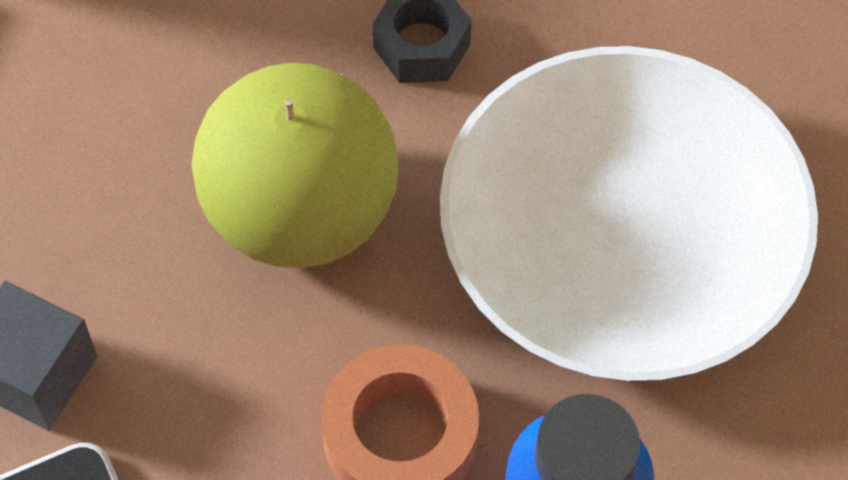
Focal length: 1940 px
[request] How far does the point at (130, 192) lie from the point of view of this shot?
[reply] approximately 0.708 meters
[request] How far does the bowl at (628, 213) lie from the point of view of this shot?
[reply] approximately 0.700 meters
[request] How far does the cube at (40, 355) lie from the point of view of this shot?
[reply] approximately 0.644 meters
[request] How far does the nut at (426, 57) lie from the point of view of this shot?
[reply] approximately 0.715 meters
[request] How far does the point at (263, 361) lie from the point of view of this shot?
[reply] approximately 0.678 meters
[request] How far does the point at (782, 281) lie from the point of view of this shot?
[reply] approximately 0.669 meters
